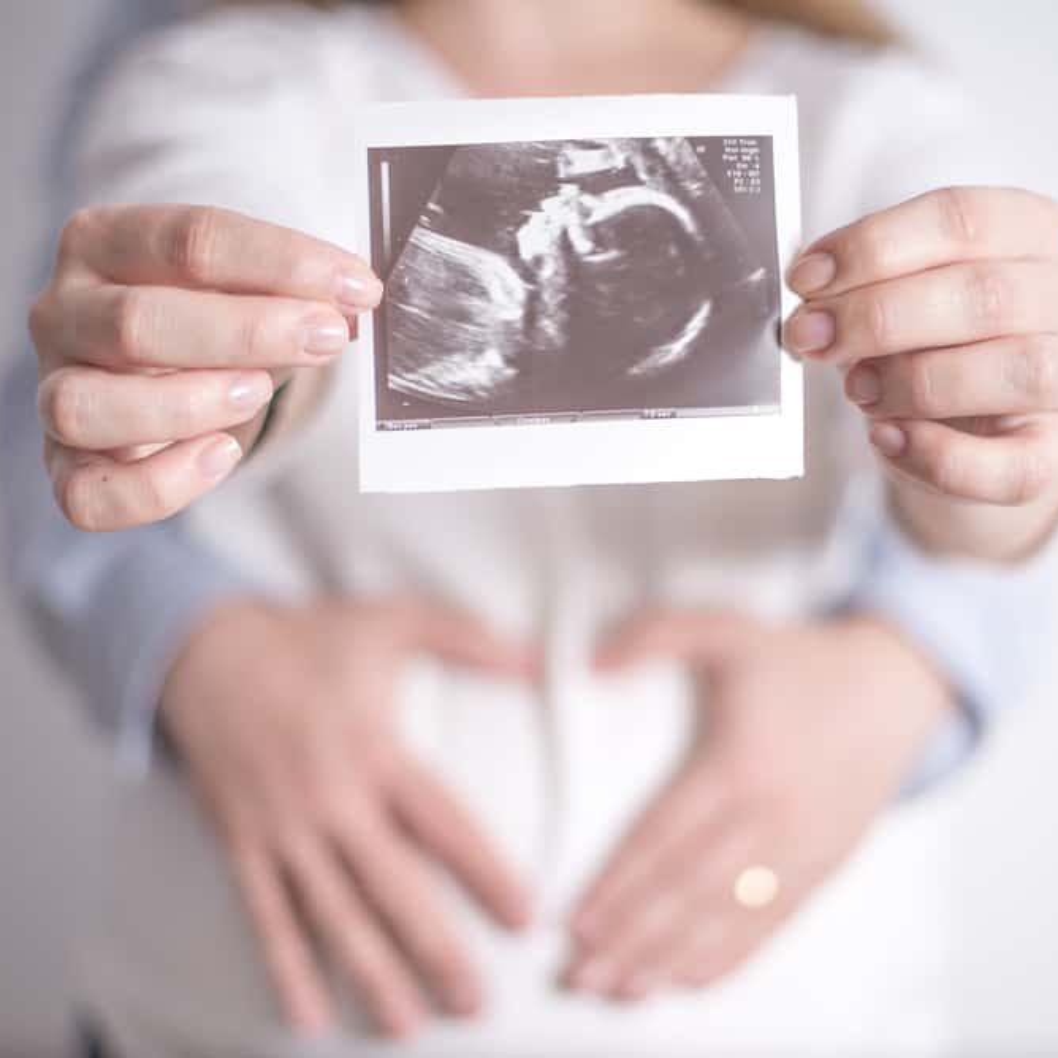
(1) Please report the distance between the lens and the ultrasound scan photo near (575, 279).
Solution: Roughly 340 millimetres from the viewpoint.
